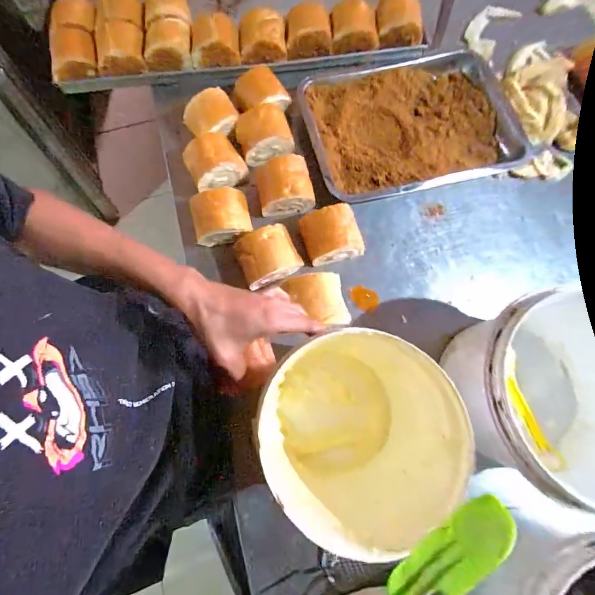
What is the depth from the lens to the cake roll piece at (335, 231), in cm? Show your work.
Opposite edges: (303, 244), (358, 226)
Real size across the line of sight ≈ 8.9 cm
Size in pixels = sqrt((358 - 303)^2 + (244 - 226)^2) = 58 px
Focal length ≈ 350 px
Distance = focal length * real size / size in pixels = 350 * 8.9 / 58 = 53.7 cm
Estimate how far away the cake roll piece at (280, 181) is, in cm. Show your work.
Opposite edges: (278, 156), (291, 216)
Real size across the line of sight ≈ 9.9 cm
Size in pixels = sqrt((291 - 278)^2 + (216 - 156)^2) = 61 px
Distance = focal length * real size / size in pixels = 350 * 9.9 / 61 = 56.8 cm
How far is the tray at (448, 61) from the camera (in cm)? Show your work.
Opposite edges: (311, 145), (511, 106)
Real size across the line of sight ≈ 34.9 cm
Size in pixels = sqrt((511 - 311)^2 + (145 - 106)^2) = 204 px
Distance = focal length * real size / size in pixels = 350 * 34.9 / 204 = 59.9 cm
